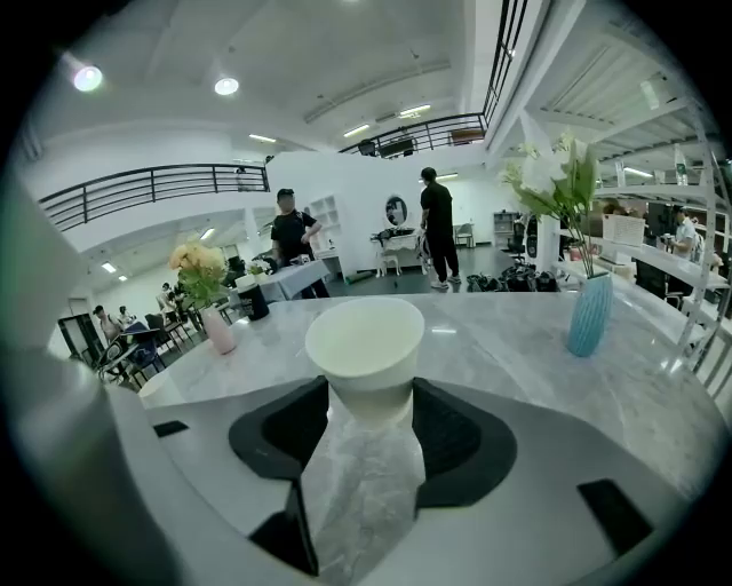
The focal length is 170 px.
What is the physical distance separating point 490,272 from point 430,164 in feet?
11.527

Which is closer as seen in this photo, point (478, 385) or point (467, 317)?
point (478, 385)

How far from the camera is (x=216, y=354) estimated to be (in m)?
0.374

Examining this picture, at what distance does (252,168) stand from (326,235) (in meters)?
3.340

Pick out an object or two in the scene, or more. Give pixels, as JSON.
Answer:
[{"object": "blue vase", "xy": [586, 314]}]

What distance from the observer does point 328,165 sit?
10.918ft

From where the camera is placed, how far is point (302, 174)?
360.6 cm

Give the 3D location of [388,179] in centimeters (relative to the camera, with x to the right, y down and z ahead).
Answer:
(36.3, -236.8, 309.9)

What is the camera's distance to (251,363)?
0.321 meters

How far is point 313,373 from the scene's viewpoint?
0.269 meters

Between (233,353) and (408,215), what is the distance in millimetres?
3491

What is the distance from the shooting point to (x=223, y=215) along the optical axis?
3.390 meters

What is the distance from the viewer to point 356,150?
469.4 centimetres

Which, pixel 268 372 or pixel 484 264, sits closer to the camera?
pixel 268 372

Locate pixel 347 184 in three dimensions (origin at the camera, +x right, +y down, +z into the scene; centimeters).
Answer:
(-50.5, -241.9, 336.2)

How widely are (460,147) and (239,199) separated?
594.7 centimetres

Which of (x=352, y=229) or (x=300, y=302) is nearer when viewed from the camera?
(x=300, y=302)

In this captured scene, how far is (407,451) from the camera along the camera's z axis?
0.136 m
